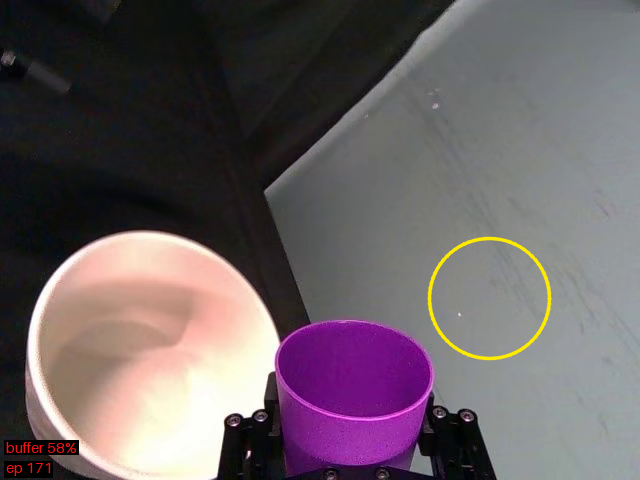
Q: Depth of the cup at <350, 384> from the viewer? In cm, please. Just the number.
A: 15.9
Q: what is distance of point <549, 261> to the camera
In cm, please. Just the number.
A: 54.0
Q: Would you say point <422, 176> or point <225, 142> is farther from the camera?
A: point <422, 176>
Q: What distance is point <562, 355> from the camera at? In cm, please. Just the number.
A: 51.7
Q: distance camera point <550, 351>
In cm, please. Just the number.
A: 52.7
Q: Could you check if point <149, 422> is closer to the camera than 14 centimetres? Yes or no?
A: no
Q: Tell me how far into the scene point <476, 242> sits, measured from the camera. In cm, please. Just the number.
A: 60.7
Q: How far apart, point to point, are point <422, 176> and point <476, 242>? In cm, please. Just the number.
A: 14.9
